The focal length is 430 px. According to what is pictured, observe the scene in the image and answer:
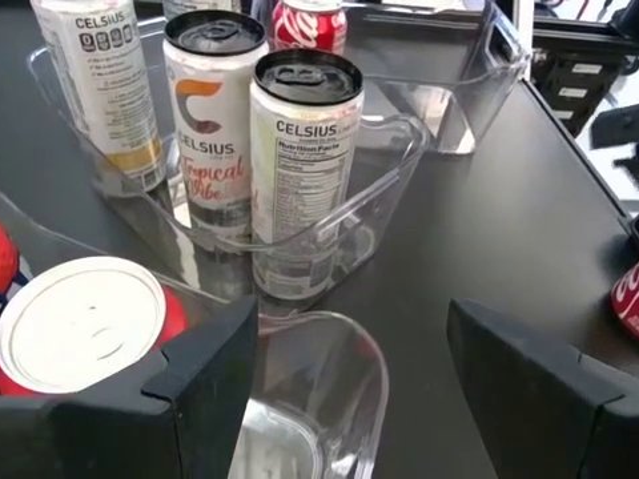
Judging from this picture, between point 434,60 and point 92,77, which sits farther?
point 434,60

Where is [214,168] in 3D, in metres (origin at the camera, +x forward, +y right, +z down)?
(0.266, -0.065, -0.044)

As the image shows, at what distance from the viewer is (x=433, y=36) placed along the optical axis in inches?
25.84

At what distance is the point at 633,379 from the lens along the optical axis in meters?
0.07

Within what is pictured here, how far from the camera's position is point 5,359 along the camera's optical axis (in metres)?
0.14

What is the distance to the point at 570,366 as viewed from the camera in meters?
0.07

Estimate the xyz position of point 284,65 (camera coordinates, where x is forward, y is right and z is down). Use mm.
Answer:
(215, -18, -87)

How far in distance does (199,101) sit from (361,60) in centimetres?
40.1

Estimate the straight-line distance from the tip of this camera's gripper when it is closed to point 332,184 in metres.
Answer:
0.13

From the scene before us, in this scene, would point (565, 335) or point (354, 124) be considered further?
point (565, 335)

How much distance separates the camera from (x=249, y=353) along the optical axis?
0.10 meters

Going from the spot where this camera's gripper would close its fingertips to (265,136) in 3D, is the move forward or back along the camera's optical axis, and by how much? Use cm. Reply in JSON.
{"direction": "forward", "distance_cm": 10.2}

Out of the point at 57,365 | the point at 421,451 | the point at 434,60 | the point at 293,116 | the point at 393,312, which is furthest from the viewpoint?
the point at 434,60

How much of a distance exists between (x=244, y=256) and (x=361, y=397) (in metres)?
0.14

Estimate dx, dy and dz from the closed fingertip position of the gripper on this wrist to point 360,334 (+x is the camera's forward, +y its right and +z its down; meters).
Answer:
(0.189, 0.019, 0.046)

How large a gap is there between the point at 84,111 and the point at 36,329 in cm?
20.2

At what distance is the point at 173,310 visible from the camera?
15.8cm

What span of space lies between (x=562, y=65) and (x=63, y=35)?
72.3 centimetres

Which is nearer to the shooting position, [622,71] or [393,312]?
[393,312]

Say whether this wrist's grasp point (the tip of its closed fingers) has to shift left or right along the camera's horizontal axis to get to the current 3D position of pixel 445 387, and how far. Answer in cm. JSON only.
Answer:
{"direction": "right", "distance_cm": 7.4}

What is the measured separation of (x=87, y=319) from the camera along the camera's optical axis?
14.7cm

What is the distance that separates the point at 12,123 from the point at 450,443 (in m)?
0.48

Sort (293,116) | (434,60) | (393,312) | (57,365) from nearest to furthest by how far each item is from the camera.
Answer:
(57,365)
(293,116)
(393,312)
(434,60)

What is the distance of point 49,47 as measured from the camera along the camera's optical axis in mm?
268

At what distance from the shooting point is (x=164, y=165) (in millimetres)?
367

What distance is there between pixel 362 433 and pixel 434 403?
0.173 ft

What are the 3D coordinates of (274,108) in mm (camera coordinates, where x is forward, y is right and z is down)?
(199, -21, -60)
